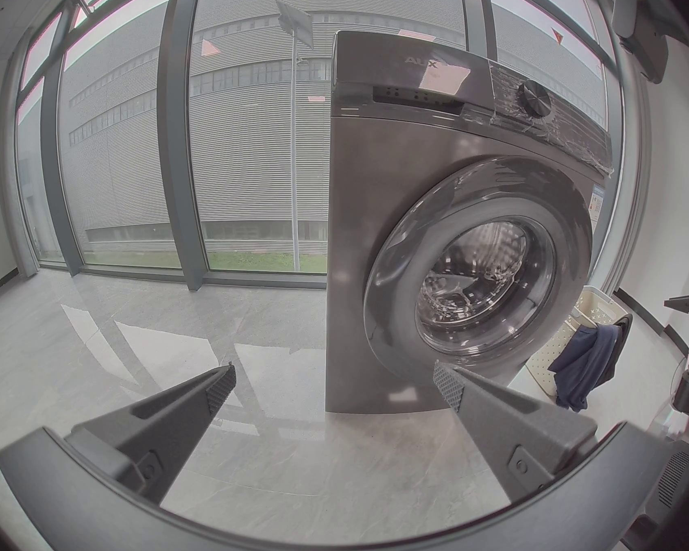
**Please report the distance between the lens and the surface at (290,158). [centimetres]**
About 88.5 cm.

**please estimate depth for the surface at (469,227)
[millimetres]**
About 281 mm.

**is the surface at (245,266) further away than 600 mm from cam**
Yes.

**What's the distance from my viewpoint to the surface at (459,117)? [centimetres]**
About 21.2 cm.

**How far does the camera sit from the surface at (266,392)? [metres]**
About 0.619 m.

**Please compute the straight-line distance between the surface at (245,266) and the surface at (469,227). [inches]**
About 46.0 in.

